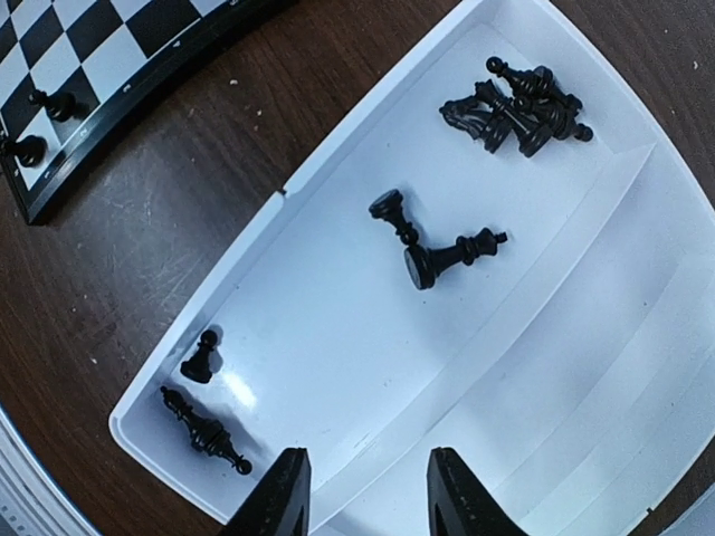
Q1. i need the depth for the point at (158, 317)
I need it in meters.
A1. The point at (158, 317) lies at roughly 0.170 meters from the camera.

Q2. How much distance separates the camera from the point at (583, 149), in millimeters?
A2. The point at (583, 149) has a depth from the camera of 163 millimeters.

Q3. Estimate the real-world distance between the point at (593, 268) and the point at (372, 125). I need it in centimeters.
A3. The straight-line distance between the point at (593, 268) and the point at (372, 125) is 12.9 centimeters.

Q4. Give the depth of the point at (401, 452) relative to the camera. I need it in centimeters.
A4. Seen from the camera, the point at (401, 452) lies at a depth of 14.6 centimeters.

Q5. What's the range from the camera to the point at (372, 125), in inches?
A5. Relative to the camera, the point at (372, 125) sits at a depth of 6.0 inches.

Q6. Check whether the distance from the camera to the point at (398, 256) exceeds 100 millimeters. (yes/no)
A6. Yes.

